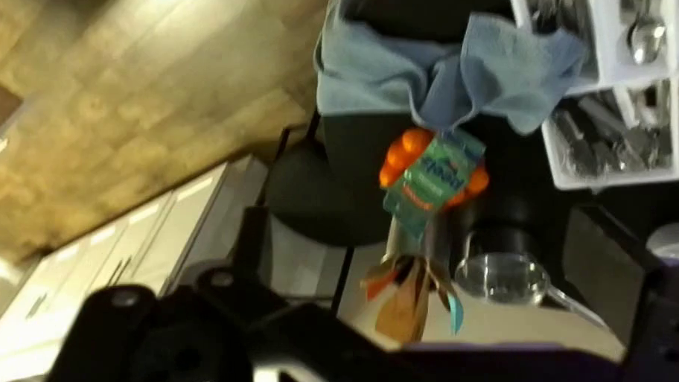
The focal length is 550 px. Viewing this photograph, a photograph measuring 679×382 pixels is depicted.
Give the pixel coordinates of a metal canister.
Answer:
(432,242)

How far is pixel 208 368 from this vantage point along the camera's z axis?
0.381ft

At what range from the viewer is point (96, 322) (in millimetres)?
100

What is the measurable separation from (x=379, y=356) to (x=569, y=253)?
0.094 metres

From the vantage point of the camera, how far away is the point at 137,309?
0.343 feet

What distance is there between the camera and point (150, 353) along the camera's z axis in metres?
0.104

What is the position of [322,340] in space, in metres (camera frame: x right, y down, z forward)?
(-0.003, 0.025, 0.090)

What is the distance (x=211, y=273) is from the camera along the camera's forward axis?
11.6cm

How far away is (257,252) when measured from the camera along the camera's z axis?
13.0 cm

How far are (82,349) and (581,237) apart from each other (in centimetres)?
12.9

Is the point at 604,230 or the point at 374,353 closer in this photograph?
the point at 374,353

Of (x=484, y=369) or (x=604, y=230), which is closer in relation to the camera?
(x=484, y=369)

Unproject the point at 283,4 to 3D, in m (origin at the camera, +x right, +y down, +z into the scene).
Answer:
(-0.166, -0.549, 1.591)

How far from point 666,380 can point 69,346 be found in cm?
9.5

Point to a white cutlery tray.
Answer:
(672, 77)

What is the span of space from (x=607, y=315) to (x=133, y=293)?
0.375ft

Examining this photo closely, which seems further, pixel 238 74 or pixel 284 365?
pixel 238 74

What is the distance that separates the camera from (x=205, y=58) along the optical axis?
5.901ft

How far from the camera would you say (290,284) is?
1.896 metres
